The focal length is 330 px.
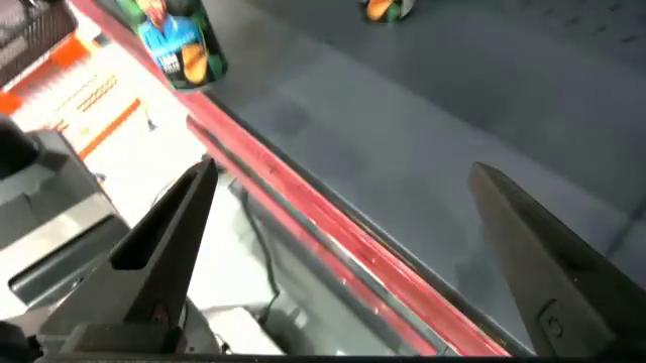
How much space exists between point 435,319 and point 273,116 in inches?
10.12

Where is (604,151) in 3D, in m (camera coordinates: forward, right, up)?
(0.292, 0.252, 0.026)

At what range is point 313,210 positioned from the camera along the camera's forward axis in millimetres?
332

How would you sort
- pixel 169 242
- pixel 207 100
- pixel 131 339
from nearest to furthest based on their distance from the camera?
pixel 131 339 < pixel 169 242 < pixel 207 100

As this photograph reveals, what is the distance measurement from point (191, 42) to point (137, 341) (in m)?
0.318

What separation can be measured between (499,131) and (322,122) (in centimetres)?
17.5

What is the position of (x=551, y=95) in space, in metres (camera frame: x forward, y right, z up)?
(0.325, 0.228, 0.085)

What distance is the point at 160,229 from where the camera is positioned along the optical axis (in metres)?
0.091

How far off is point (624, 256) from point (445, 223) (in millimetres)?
132

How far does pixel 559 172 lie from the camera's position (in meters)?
0.289

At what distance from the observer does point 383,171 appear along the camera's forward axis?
12.43 inches

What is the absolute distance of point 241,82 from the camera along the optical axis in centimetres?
39.7

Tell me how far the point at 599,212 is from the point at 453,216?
0.115m

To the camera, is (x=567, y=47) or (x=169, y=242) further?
(x=567, y=47)

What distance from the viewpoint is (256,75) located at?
400 millimetres

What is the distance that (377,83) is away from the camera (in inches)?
14.41

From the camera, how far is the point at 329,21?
0.423m

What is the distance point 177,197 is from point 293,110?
0.280 metres

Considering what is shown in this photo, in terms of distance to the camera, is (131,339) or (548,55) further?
(548,55)

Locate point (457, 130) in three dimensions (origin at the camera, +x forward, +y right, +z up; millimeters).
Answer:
(324, 134, 49)

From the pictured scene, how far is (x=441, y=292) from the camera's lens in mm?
263

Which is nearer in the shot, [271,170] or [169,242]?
[169,242]

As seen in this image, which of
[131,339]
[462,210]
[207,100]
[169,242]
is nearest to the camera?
[131,339]
